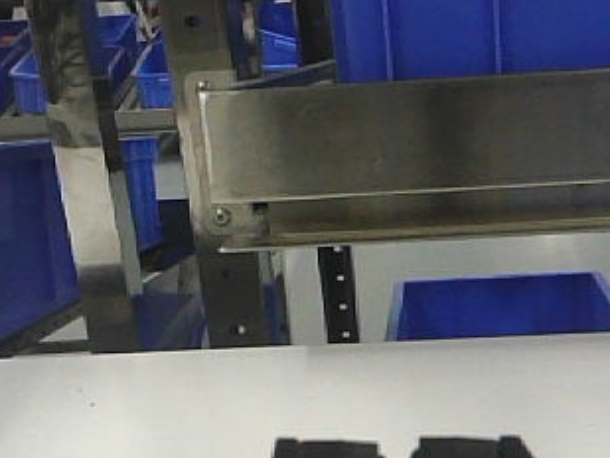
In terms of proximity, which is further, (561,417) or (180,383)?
(180,383)

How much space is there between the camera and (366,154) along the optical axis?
0.60m

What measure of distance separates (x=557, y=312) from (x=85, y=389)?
3.190ft

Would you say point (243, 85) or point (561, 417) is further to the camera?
point (243, 85)

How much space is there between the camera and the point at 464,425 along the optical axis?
0.54 metres

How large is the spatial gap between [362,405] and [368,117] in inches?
6.90

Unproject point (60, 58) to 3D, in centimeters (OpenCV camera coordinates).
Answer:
(-17.1, -12.0, 71.2)

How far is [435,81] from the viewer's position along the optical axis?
1.923 ft

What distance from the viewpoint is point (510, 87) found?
22.85 inches

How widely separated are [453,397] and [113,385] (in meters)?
0.22

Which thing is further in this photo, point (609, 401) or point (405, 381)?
point (405, 381)

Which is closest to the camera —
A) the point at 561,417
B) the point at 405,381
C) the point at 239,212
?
the point at 561,417

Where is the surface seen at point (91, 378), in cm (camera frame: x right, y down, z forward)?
(-13.6, 9.6, 64.3)

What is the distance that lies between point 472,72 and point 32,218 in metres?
0.50

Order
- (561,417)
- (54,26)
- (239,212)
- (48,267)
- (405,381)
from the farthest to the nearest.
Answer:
1. (48,267)
2. (54,26)
3. (239,212)
4. (405,381)
5. (561,417)

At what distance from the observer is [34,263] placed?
93.8cm

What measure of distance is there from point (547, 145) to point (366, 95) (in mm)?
115

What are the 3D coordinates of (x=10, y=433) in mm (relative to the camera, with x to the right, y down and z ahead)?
(-171, 120, 589)

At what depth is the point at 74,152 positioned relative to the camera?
29.03 inches

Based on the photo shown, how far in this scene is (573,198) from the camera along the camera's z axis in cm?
61.6

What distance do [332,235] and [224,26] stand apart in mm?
190

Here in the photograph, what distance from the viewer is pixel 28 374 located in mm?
659

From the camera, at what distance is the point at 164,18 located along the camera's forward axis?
720 millimetres
